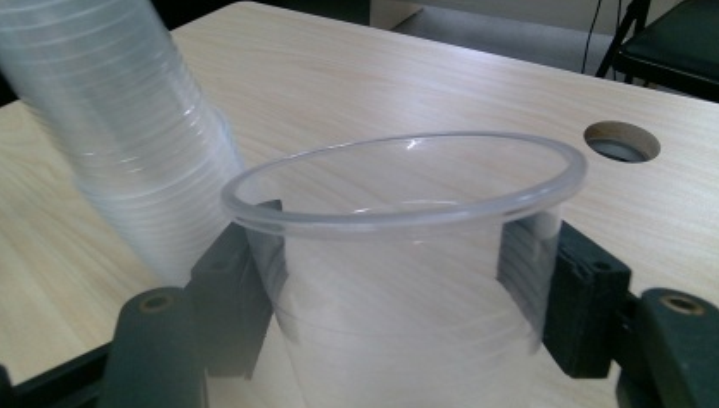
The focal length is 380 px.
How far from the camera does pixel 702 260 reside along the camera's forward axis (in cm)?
20.4

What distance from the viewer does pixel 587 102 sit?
1.035ft

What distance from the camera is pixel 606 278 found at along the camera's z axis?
0.068 meters

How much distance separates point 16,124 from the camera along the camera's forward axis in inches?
15.23

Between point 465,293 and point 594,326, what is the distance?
29 millimetres

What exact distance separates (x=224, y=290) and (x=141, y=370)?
22mm

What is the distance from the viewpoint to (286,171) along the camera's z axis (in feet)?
0.391

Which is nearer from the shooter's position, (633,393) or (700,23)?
(633,393)

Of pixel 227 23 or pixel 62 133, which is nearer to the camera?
pixel 62 133

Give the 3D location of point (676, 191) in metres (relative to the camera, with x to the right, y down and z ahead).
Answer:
(0.205, -0.008, 0.239)

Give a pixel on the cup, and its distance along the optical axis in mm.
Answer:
(401, 257), 61 mm

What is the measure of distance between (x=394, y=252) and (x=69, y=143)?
0.474 ft

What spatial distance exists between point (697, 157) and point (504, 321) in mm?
289

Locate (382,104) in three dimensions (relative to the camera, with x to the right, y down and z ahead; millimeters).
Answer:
(21, -91, 343)

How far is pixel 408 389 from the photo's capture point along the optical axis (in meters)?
0.070

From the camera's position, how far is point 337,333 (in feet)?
0.225

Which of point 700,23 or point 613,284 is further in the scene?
point 700,23

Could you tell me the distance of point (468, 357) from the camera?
2.67 inches
